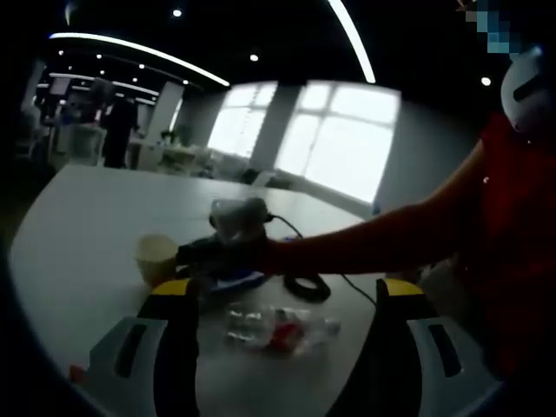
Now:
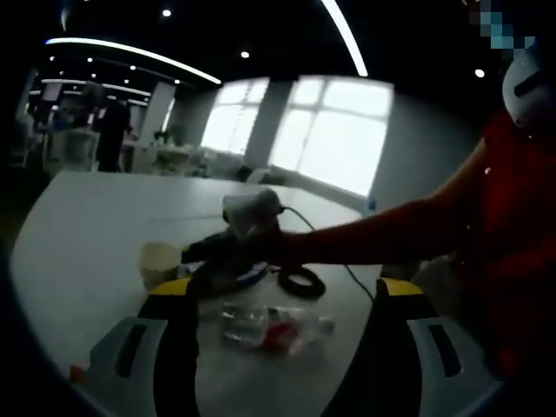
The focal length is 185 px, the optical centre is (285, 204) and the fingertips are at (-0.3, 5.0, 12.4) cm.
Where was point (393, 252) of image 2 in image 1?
[390, 258]
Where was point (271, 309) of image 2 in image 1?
[278, 310]
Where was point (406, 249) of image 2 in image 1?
[403, 255]
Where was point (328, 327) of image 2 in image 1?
[334, 329]
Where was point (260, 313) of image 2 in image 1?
[267, 313]
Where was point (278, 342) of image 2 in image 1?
[284, 343]
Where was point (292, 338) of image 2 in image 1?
[298, 338]
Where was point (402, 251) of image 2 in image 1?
[399, 256]
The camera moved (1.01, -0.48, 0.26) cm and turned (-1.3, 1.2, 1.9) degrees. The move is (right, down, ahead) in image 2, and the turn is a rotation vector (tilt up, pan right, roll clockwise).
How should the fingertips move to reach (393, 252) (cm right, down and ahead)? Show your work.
In image 1: (390, 258)
Lens distortion: too large to triangulate
Depth by eye: about 22.2 cm
Right of the camera: about 15.4 cm
Down from the camera: about 6.8 cm
Offset = (right, down, depth) - fingertips = (15.4, 6.8, 22.2) - (-0.3, 5.0, 12.4) = (15.7, 1.8, 9.8) cm
Is that point where the fingertips would close? no
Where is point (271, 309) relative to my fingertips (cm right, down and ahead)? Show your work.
In image 1: (278, 310)
Lens distortion: too large to triangulate
Depth by eye: about 22.9 cm
Right of the camera: about -1.9 cm
Down from the camera: about 14.9 cm
Offset = (right, down, depth) - fingertips = (-1.9, 14.9, 22.9) - (-0.3, 5.0, 12.4) = (-1.6, 9.9, 10.5) cm
Is that point where the fingertips would close? no
